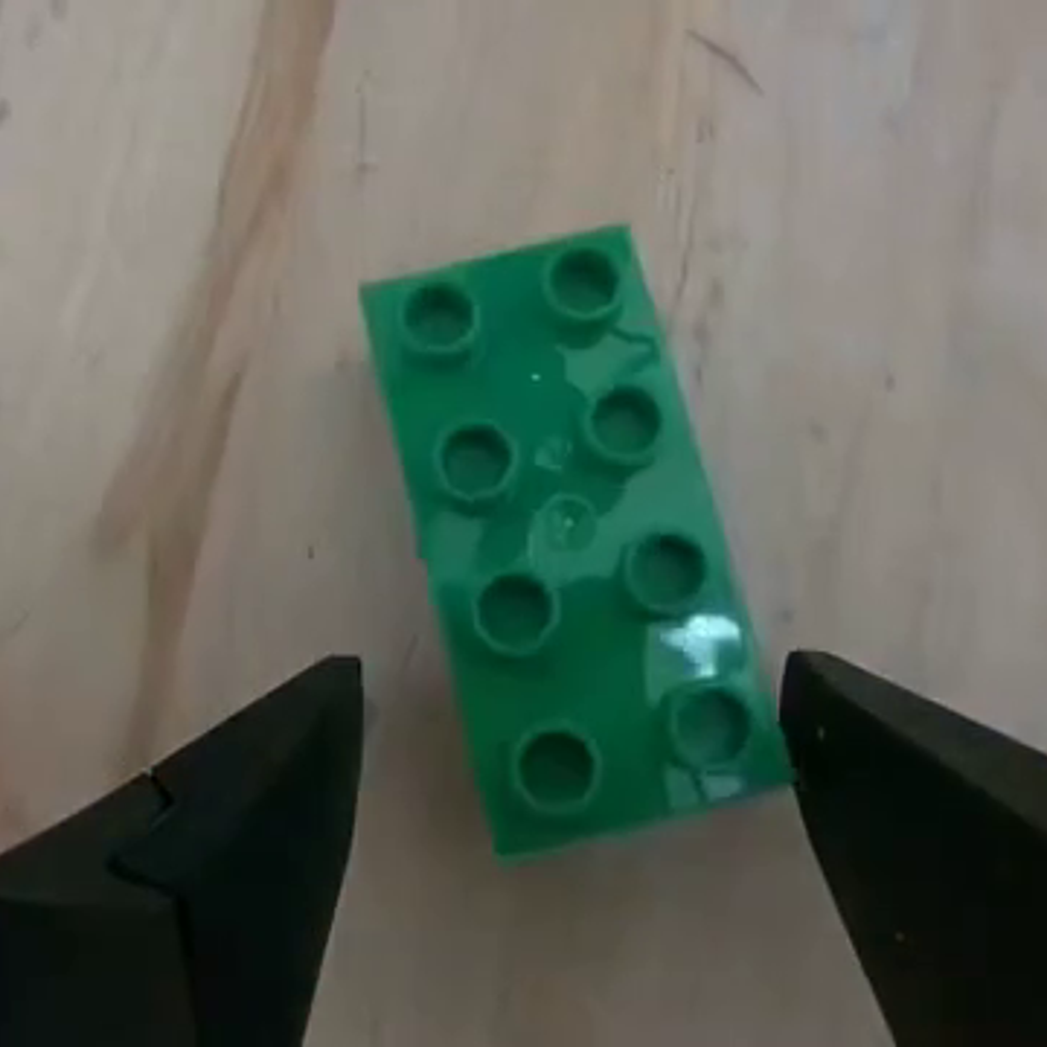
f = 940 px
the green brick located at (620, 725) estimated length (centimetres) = 6.2
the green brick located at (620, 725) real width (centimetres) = 3.0
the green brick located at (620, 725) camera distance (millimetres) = 95
